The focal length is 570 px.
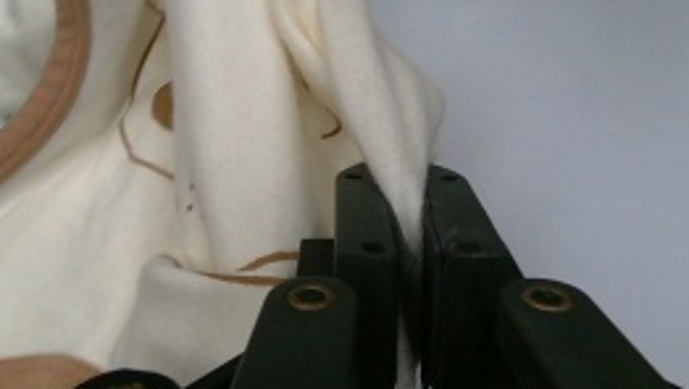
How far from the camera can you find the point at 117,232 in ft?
0.531

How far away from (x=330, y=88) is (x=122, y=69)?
9.4 centimetres

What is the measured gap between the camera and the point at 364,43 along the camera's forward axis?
0.372 ft

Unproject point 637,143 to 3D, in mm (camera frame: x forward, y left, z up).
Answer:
(165, -86, 15)

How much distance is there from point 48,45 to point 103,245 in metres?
0.068

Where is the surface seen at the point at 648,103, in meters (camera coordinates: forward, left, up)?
(0.172, -0.093, 0.028)

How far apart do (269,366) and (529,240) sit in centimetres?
10.7

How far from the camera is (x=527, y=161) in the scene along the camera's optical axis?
16.5cm

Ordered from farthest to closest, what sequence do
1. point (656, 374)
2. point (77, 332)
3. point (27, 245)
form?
1. point (27, 245)
2. point (77, 332)
3. point (656, 374)

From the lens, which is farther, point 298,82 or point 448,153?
point 448,153

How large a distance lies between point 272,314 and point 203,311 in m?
0.042

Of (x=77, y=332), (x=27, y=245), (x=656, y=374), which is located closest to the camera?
(x=656, y=374)

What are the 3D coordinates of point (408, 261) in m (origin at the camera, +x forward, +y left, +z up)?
(0.094, -0.011, -0.011)

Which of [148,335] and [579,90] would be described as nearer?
[148,335]

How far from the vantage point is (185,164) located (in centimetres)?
12.7

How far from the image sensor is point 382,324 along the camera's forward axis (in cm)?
8.2

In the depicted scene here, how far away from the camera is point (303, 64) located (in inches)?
4.82

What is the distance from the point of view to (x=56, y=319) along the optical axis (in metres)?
0.141

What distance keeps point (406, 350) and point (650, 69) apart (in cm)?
14.0

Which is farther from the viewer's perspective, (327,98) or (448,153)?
(448,153)

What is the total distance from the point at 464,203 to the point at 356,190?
19 millimetres

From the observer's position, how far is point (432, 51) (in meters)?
0.192

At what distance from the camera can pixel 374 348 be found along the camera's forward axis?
8.2 centimetres
